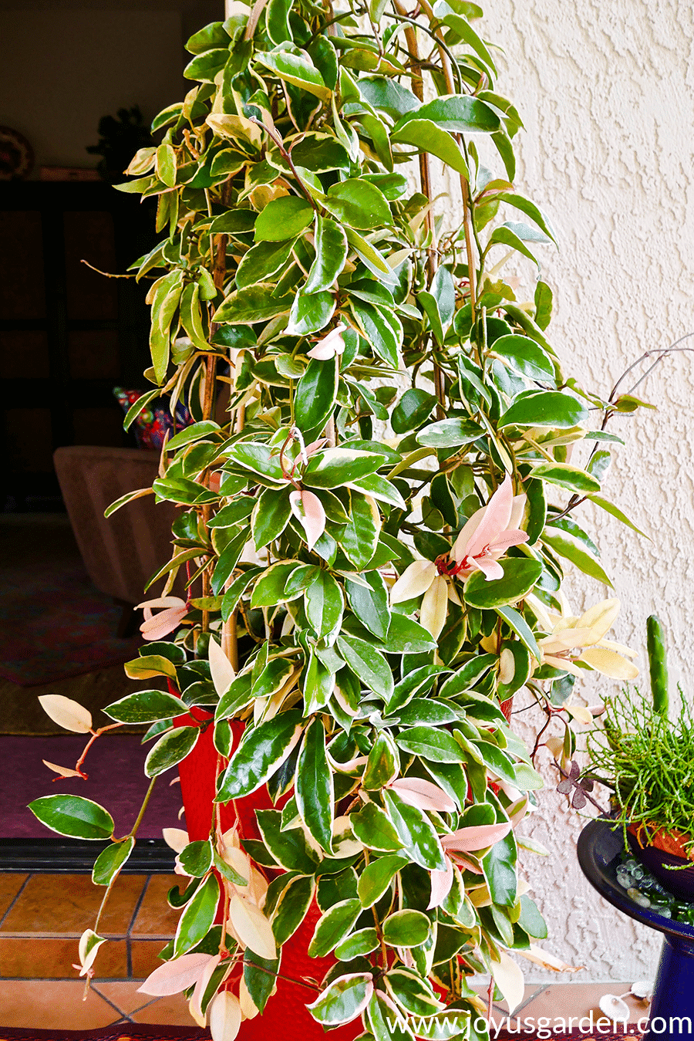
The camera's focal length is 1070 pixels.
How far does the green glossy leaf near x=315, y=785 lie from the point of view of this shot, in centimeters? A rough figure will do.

approx. 75 centimeters

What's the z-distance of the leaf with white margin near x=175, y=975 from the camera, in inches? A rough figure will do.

approx. 31 inches

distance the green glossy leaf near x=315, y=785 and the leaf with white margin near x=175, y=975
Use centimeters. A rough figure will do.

approx. 19 centimeters

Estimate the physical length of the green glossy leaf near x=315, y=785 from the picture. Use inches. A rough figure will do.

approx. 4 inches

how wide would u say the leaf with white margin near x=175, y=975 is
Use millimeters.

approx. 24 millimeters

